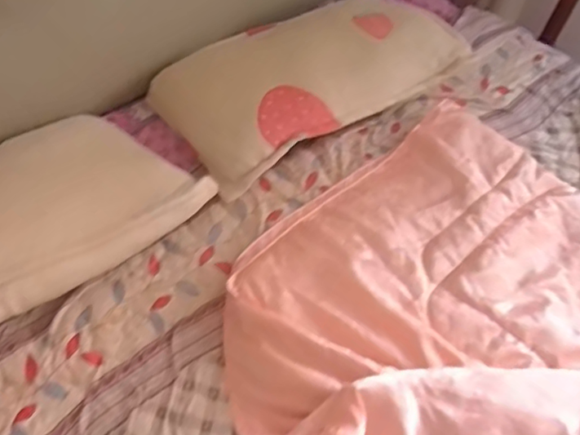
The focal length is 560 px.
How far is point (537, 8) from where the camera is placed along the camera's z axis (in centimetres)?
183.8

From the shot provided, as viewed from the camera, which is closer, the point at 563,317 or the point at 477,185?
the point at 563,317

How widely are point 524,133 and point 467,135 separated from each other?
19.5 cm

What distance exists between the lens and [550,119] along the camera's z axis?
53.53 inches

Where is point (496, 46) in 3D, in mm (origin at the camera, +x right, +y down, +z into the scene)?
(524, -436, 1472)

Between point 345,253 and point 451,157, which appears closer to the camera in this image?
point 345,253

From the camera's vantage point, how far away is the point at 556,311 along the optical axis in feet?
3.369

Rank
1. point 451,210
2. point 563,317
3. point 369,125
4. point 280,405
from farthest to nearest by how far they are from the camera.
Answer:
point 369,125, point 451,210, point 563,317, point 280,405

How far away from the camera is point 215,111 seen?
1149 millimetres

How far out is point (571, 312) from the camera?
1031 mm

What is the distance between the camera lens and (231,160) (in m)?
1.115

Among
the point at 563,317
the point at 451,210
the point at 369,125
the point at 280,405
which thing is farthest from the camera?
the point at 369,125

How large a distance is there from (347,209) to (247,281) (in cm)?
27.3

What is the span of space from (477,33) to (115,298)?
113.1 centimetres

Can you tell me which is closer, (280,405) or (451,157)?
(280,405)

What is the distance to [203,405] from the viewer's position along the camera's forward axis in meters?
0.902

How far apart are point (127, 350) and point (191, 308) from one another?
13.4 cm

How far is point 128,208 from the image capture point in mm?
985

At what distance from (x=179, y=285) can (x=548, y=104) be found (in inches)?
38.70

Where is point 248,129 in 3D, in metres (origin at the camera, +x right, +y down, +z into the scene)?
(-0.084, -0.177, 1.122)

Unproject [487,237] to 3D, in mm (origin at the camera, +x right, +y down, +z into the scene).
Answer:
(379, 40, 1096)

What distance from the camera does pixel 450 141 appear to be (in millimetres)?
1215

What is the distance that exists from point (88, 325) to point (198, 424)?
262mm
